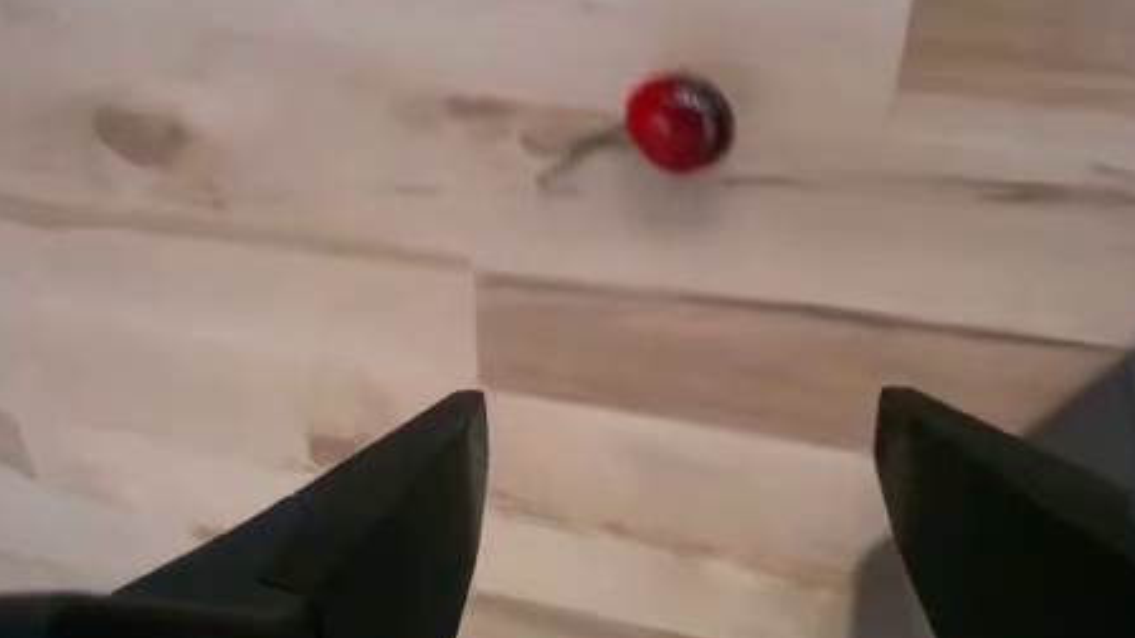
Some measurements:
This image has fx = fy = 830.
Side to side, the width of the red fruit is about 0.9 in.
The camera depth at the red fruit is 7.0 in.
